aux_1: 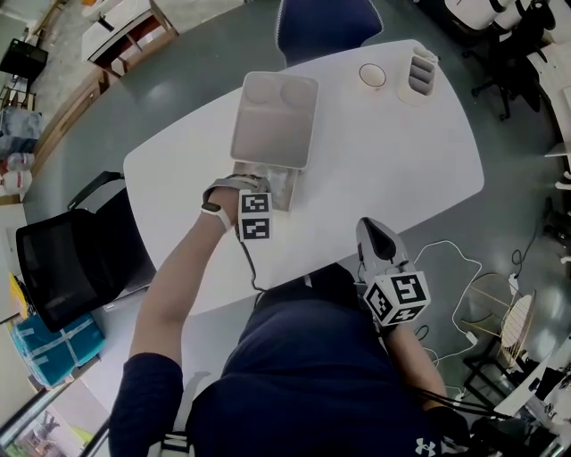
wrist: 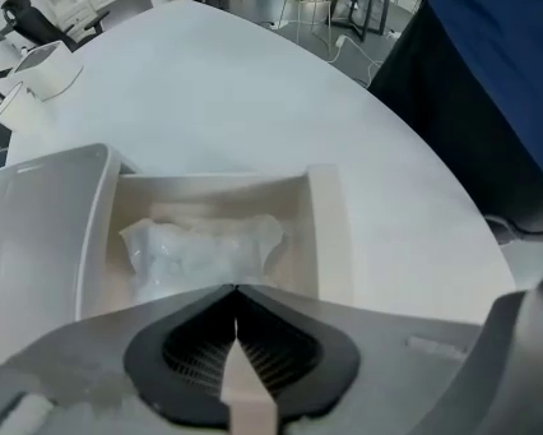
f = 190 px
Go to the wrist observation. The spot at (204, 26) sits 24.2 cm from the camera.
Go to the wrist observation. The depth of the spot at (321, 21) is 138.9 cm.
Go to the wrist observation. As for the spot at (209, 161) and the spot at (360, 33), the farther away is the spot at (360, 33).
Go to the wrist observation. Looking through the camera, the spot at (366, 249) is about 16.0 cm away.
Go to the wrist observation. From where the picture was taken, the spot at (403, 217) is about 17.0 cm away.
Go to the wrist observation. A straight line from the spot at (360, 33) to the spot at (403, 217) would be 226.2 cm long.
